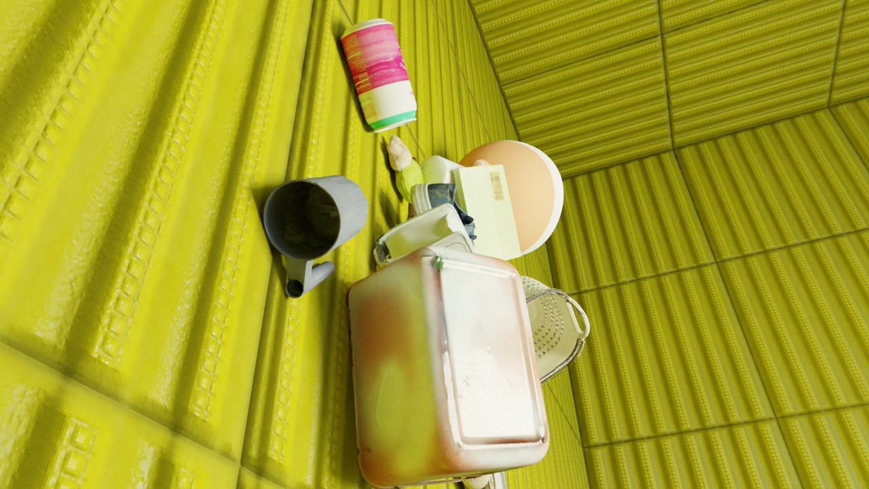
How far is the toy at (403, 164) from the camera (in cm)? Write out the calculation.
Edges: (391, 135), (410, 201)
Real size: about 12.0 cm
Size in the image = sqrt((410 - 391)^2 + (201 - 135)^2) = 69 px
Focal length: about 620 px
Depth = focal length * real size / size in the image = 620 * 12.0 / 69 = 107.8 cm
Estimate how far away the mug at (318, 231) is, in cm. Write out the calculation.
Edges: (300, 179), (300, 297)
Real size: about 12.9 cm
Size in the image = 297 - 179 = 118 px
Depth = focal length * real size / size in the image = 620 * 12.9 / 118 = 67.8 cm
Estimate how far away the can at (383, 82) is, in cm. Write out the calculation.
Edges: (363, 21), (394, 128)
Real size: about 18.0 cm
Size in the image = sqrt((394 - 363)^2 + (128 - 21)^2) = 111 px
Depth = focal length * real size / size in the image = 620 * 18.0 / 111 = 100.5 cm
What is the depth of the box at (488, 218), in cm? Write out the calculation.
Edges: (477, 166), (496, 258)
Real size: about 17.7 cm
Size in the image = sqrt((496 - 477)^2 + (258 - 166)^2) = 94 px
Depth = focal length * real size / size in the image = 620 * 17.7 / 94 = 116.7 cm
